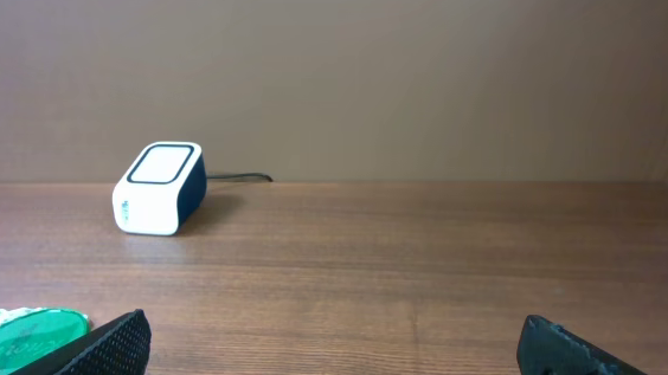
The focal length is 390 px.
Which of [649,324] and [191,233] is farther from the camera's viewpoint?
[191,233]

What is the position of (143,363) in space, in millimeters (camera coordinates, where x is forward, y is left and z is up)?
(93, 47, -43)

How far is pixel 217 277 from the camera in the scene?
414 mm

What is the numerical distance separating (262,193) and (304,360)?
0.332 metres

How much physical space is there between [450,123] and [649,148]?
317mm

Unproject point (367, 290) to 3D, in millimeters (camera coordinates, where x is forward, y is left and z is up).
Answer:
(389, -34, -104)

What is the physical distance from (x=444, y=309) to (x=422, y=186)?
0.282m

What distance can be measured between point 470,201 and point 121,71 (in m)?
0.560

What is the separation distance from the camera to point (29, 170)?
2.153 ft

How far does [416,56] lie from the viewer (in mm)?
555

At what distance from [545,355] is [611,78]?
62.6cm

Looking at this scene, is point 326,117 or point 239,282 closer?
point 239,282

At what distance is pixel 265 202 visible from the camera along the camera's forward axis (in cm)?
57.3

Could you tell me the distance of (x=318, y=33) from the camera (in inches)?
21.52

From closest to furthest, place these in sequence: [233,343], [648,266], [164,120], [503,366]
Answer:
[503,366] → [233,343] → [648,266] → [164,120]

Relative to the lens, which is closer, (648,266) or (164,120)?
(648,266)

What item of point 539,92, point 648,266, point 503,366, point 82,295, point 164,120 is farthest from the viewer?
point 164,120

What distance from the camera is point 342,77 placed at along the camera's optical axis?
0.572 m

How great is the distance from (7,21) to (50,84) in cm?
9.5

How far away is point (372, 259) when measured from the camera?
0.439 meters

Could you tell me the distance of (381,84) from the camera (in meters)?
0.574

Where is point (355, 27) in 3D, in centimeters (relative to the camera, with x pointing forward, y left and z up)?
(54.1, -3.1, 22.5)

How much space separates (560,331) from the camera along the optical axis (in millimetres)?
80
